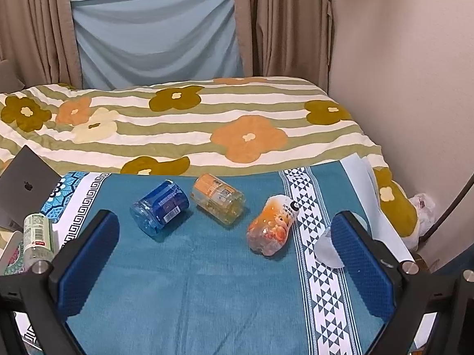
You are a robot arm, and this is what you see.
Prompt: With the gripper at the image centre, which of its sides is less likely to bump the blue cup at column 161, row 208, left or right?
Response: Right

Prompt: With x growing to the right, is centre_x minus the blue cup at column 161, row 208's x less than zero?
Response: No

